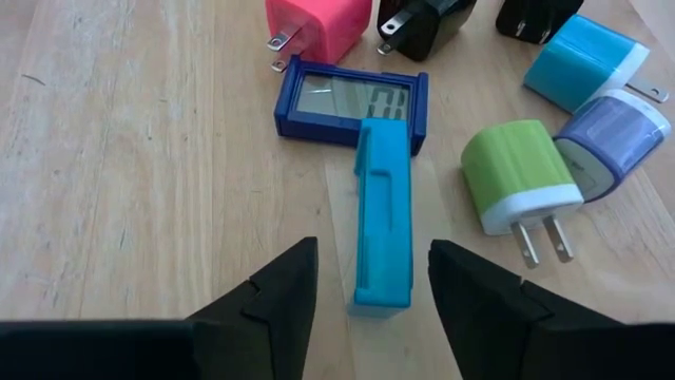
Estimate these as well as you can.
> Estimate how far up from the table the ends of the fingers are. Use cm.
2.3 centimetres
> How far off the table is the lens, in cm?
12.9 centimetres
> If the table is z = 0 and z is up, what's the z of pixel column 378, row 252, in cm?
3.3 centimetres
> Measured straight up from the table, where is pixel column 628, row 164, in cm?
2.7 centimetres
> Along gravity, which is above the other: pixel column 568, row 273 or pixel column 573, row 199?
pixel column 573, row 199
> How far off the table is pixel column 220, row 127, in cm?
0.0 centimetres
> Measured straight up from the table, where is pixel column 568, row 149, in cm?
2.4 centimetres
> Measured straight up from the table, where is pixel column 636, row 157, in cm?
2.7 centimetres
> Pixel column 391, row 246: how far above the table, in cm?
3.3 centimetres
